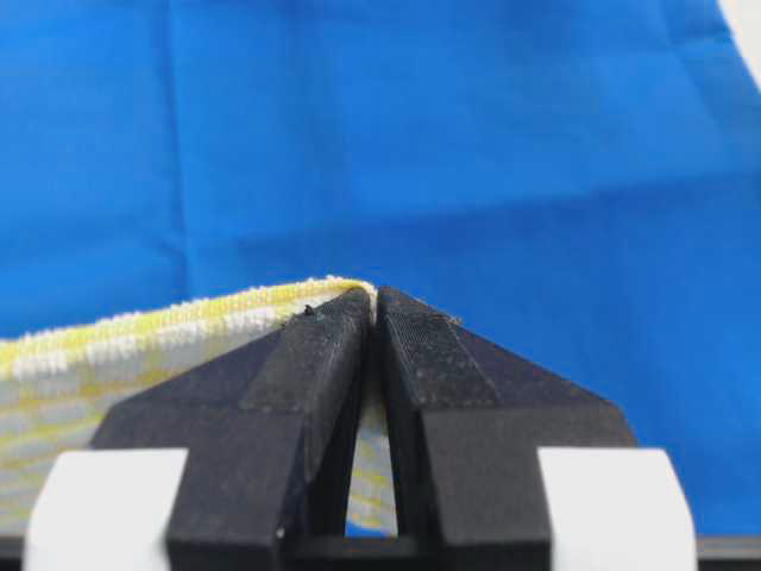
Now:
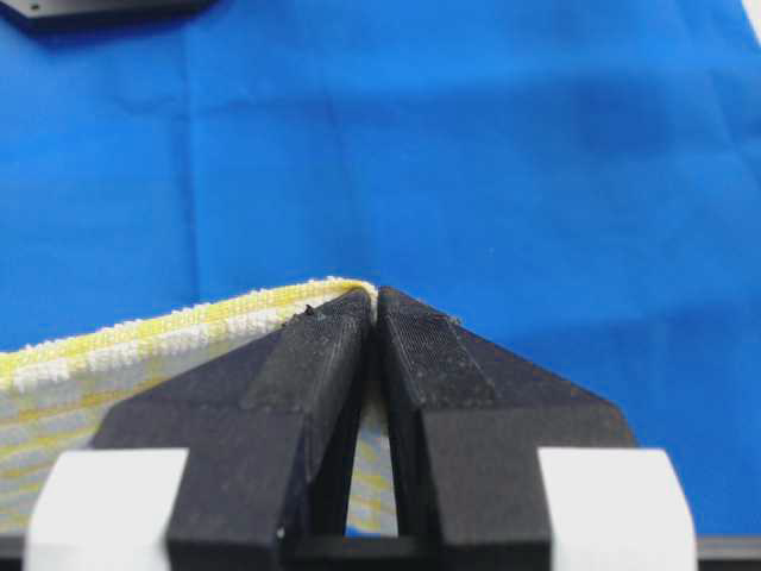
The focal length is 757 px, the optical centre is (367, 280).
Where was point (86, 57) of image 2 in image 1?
out of view
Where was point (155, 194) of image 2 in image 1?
[136, 83]
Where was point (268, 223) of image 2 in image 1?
[242, 109]
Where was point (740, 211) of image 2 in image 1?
[672, 103]
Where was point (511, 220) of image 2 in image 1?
[465, 109]
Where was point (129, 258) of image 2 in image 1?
[113, 139]
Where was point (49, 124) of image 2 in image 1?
[35, 18]
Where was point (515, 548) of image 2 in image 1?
on the gripper
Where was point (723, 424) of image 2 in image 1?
[646, 283]
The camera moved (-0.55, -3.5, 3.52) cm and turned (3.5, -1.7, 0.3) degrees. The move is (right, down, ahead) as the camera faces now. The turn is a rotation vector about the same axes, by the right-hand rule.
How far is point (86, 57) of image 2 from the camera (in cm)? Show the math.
Same point in image 1: out of view, so can't triangulate
Estimated depth ≈ 38.3 cm
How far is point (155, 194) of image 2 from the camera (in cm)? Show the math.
Same point in image 1: (136, 83)
Lens distortion: small
Without the rotation = (136, 83) rotated by (-3.5, 1.7, -0.3) degrees = (162, 134)
Parallax in y = 134 - 194 = -60 px
Pixels from centre = 134 - 280 = -146 px
Depth = (focal length · move down - pixels from centre · move ahead) / parallax = (757 · (-3.5) - (-146) · 3.52) / (-60) = (-2649.5 - (-513.92)) / (-60) = -2135.58 / (-60) = 35.6 cm
